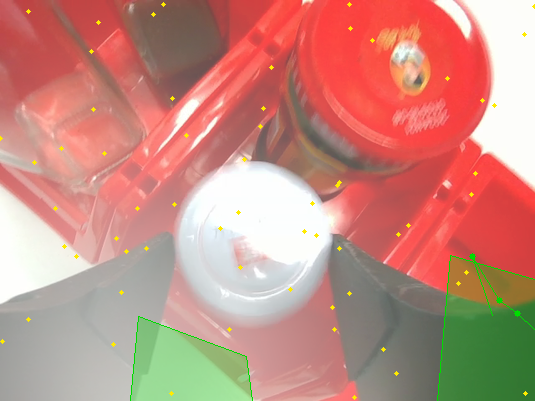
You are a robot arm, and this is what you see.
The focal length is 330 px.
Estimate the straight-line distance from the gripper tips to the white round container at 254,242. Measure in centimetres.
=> 2.5 centimetres.
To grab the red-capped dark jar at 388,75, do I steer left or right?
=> Right.
